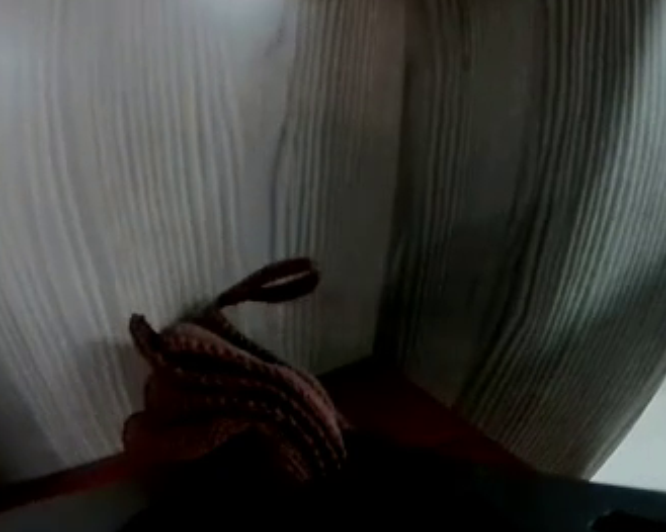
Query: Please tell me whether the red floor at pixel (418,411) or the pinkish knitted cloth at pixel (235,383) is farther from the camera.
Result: The red floor.
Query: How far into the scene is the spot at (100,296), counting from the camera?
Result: Approx. 86 mm.
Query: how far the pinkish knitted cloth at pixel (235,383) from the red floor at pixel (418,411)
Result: Approx. 103 mm.
